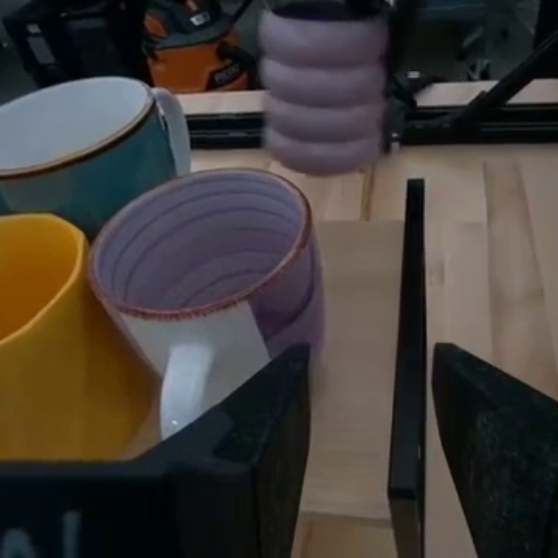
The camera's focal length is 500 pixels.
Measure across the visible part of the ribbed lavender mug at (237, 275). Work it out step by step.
Actual size ≈ 7.4 cm
Edge pixels: (124, 329), (314, 240)
Size in pixels = √((314 - 124)² + (329 - 240)²) = 210 px
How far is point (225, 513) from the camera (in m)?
0.048
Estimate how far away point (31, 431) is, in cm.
19.8
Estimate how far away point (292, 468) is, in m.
0.083
